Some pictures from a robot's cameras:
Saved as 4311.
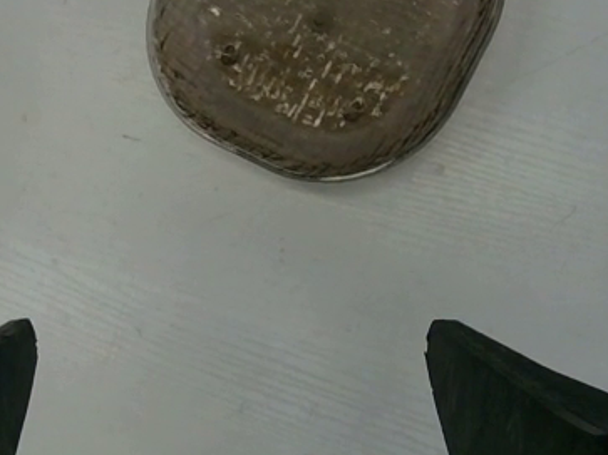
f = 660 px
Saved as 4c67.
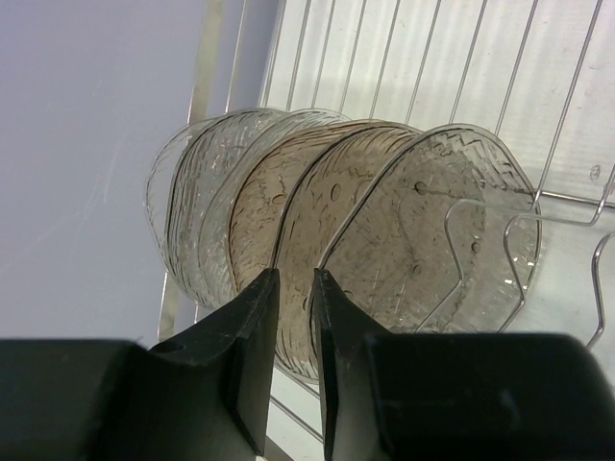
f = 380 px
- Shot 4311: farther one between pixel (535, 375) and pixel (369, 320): Pixel (369, 320)
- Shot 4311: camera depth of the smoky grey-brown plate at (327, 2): 294 millimetres
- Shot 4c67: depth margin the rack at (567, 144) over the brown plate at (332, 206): 44 millimetres
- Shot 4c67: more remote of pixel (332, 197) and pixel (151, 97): Pixel (151, 97)
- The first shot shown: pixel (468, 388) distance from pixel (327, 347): 190 millimetres
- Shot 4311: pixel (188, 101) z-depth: 291 millimetres
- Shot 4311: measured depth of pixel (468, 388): 128 millimetres
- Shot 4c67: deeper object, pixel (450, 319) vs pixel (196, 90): Pixel (196, 90)
